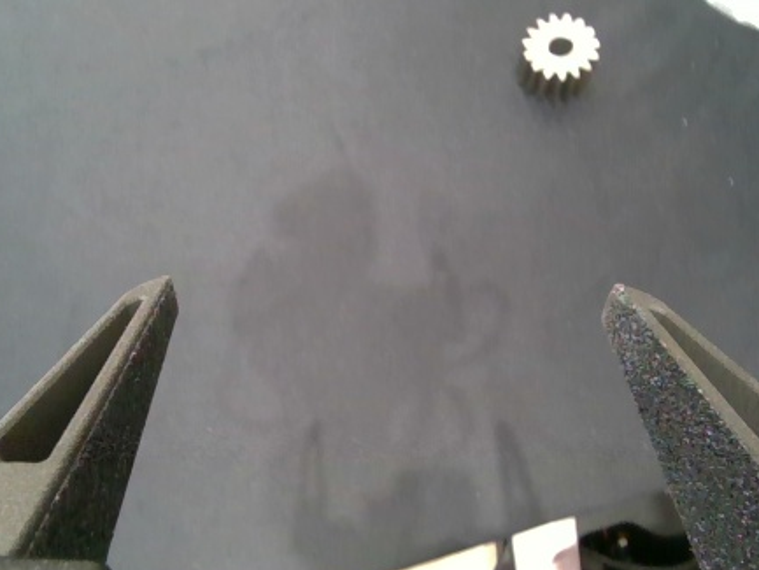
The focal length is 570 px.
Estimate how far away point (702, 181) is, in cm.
33.0
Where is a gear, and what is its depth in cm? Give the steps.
Position in the image: (560, 44)
Edge pixels: (524, 56), (598, 56)
Apparent size = 598 − 524 = 74 px
Physical size ≈ 4.2 cm
Distance = focal length × physical size ÷ apparent size = 570 × 4.2 ÷ 74 = 32.4 cm
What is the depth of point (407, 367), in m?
0.325
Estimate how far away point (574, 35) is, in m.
0.329
